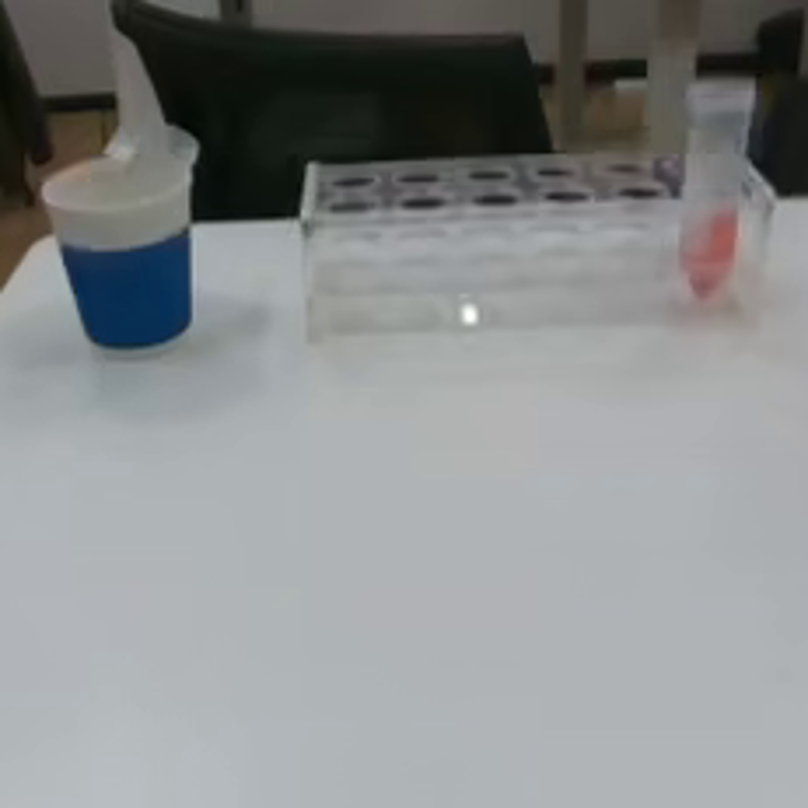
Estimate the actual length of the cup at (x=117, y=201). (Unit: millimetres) approx. 113 mm
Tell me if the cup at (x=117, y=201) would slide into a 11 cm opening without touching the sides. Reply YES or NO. YES
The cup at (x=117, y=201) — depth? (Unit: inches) approx. 23.9 in
